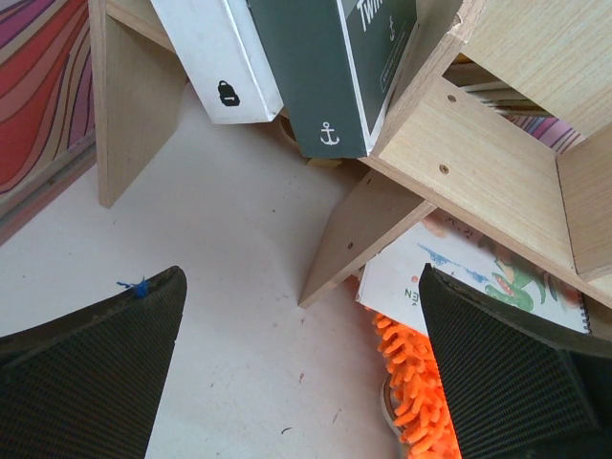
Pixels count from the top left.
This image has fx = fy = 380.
What's the z-distance of the spot at pixel column 78, row 299 from the camera? Use a full sentence. Answer: The spot at pixel column 78, row 299 appears at a camera distance of 357 millimeters.
which one closer to camera, the spot at pixel column 234, row 146 or the spot at pixel column 506, row 105? Use a full sentence. Answer: Out of the spot at pixel column 234, row 146 and the spot at pixel column 506, row 105, closest to the camera is the spot at pixel column 506, row 105.
Range to the spot at pixel column 431, row 245? Use a full sentence. Answer: The z-distance from the camera to the spot at pixel column 431, row 245 is 391 millimeters.
How much farther into the scene does the spot at pixel column 379, row 416 lie than the spot at pixel column 456, row 102? Use a full sentence. Answer: The depth gap between the spot at pixel column 456, row 102 and the farther spot at pixel column 379, row 416 is 90 millimeters.
What is the depth value of the spot at pixel column 210, row 379? Use a full sentence. Answer: In camera coordinates, the spot at pixel column 210, row 379 has a depth of 371 millimeters.
